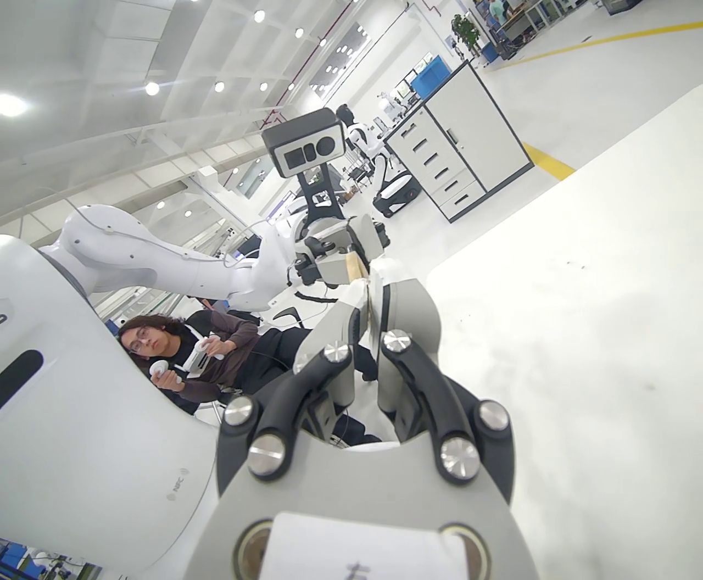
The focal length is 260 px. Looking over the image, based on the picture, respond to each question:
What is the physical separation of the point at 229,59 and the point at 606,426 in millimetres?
5632

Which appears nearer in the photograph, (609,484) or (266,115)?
(609,484)

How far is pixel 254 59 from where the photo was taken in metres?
4.356

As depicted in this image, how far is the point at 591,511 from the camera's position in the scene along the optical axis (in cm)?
18.3

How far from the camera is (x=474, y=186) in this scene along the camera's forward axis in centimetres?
218.7

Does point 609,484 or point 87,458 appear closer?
point 609,484

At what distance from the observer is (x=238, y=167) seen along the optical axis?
5.340 m

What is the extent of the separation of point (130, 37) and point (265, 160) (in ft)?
9.502

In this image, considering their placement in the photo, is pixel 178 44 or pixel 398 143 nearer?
pixel 398 143

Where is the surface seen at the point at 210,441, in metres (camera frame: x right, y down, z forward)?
(-0.232, 0.262, 0.394)

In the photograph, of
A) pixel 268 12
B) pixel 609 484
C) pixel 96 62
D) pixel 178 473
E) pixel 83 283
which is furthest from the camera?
pixel 268 12

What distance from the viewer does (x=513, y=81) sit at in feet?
12.717

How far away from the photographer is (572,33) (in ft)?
11.161

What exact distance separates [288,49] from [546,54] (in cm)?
438.5

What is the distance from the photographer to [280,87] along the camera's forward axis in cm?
548.4

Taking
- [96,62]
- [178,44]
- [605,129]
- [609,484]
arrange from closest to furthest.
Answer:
[609,484]
[605,129]
[96,62]
[178,44]

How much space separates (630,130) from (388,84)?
4942 millimetres

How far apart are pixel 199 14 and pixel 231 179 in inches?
109.87

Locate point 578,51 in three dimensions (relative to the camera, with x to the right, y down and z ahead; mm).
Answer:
(2688, -2733, 2909)

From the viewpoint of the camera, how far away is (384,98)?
16.692 feet

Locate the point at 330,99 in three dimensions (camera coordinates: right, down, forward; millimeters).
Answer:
(-546, -3766, 5477)

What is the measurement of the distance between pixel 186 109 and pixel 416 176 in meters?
4.285

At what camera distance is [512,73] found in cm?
401.1
